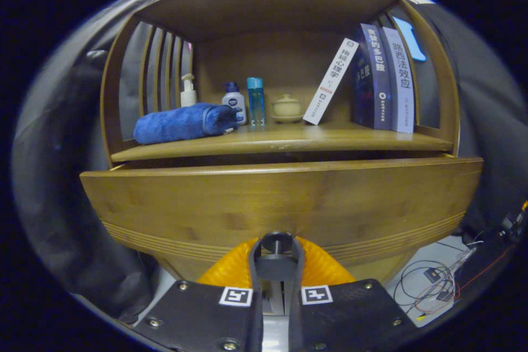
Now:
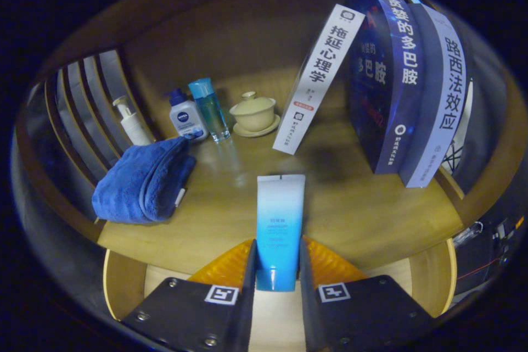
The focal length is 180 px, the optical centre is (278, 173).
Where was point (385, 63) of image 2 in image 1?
[368, 64]
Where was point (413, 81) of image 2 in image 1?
[382, 69]
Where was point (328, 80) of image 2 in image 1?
[340, 76]
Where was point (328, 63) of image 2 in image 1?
[340, 68]
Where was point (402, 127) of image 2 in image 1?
[383, 94]
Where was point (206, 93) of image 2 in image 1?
[257, 86]
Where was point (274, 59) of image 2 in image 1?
[304, 79]
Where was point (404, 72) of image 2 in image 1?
[376, 65]
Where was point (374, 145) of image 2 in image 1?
[370, 115]
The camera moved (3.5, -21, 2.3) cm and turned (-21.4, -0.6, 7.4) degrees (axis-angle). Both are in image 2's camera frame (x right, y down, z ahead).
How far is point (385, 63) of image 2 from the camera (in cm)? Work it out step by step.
In image 1: (368, 64)
Lens distortion: too large to triangulate
Estimated depth: about 11.4 cm
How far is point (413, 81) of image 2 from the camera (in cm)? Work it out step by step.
In image 1: (382, 69)
Lens distortion: too large to triangulate
Estimated depth: about 10.4 cm
